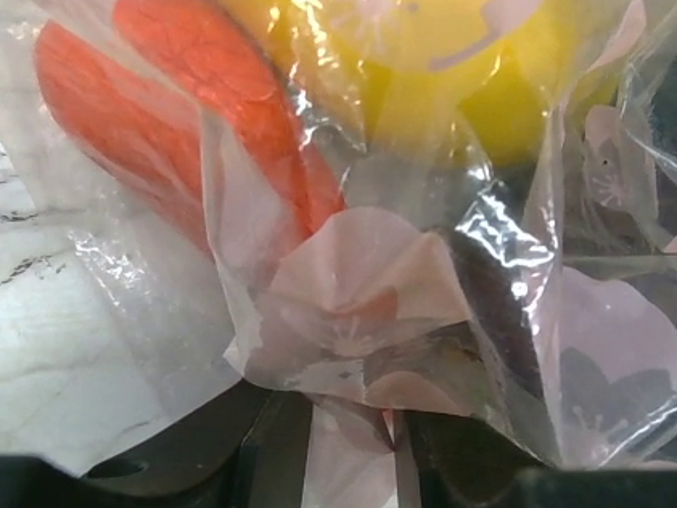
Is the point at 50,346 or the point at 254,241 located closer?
the point at 254,241

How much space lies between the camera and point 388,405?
0.122m

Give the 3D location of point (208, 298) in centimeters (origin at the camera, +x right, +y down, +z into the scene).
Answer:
(-3.2, 1.1, 15.7)

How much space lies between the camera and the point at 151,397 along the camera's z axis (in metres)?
0.155

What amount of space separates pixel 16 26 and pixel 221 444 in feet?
0.333

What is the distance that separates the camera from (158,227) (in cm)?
15.0

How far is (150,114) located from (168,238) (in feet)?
0.123

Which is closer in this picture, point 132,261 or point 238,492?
point 238,492

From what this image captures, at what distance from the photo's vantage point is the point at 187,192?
123 mm

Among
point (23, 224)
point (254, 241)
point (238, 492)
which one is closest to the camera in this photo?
point (238, 492)

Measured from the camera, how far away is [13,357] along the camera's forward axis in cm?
14.3

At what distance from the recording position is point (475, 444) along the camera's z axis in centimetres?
8.3

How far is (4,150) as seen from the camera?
13.7 centimetres

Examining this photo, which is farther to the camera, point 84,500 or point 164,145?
point 164,145

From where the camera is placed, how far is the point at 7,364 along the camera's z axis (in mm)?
143

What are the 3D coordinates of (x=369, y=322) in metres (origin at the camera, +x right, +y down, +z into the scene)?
(0.006, 0.013, 0.119)

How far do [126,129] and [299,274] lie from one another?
4.3 centimetres

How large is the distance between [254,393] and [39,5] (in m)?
0.090

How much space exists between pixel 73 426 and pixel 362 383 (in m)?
0.075

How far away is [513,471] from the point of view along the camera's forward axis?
7.2 centimetres

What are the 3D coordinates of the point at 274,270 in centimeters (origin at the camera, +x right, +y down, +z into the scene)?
(-1.2, 0.3, 11.7)

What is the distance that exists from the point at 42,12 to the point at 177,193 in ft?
0.161

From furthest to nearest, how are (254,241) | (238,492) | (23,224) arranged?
(23,224)
(254,241)
(238,492)
